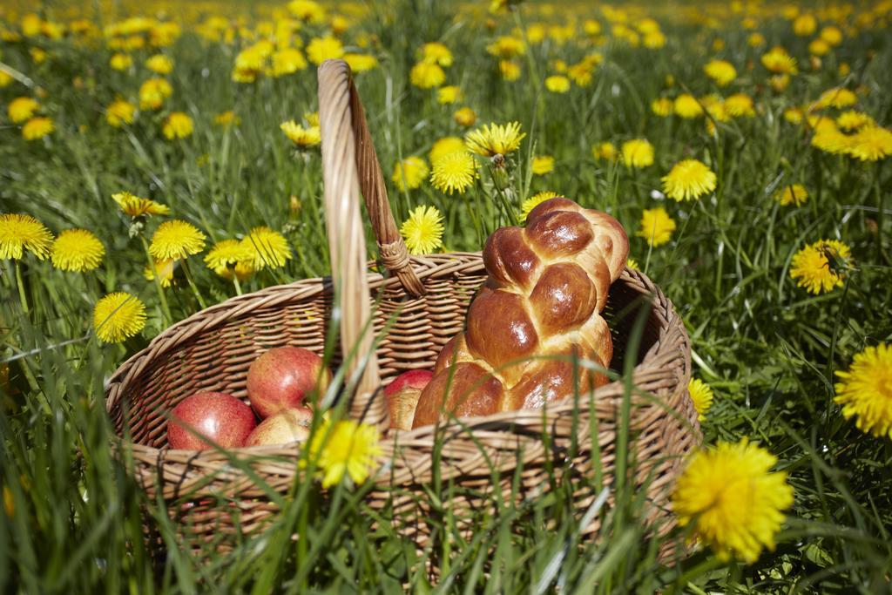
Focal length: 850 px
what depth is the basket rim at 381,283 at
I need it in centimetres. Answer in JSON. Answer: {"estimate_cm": 63.3}
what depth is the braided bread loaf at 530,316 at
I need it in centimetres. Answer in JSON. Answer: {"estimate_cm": 61.2}
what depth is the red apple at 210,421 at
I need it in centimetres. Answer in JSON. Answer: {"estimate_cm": 66.3}
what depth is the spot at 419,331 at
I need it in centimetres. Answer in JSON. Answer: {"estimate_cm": 77.0}
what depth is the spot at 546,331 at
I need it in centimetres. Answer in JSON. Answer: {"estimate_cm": 60.9}
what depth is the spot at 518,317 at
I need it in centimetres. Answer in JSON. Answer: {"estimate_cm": 60.6}
